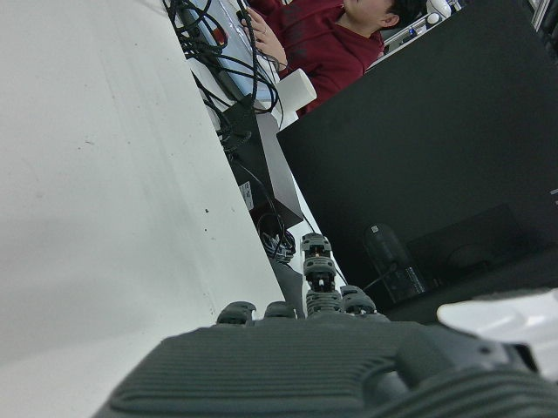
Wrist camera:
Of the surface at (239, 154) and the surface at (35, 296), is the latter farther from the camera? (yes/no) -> No
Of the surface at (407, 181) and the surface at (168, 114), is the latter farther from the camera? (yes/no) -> No
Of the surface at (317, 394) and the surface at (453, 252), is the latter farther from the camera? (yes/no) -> Yes
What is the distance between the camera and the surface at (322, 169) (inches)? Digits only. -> 21.4
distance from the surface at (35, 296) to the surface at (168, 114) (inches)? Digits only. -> 9.0
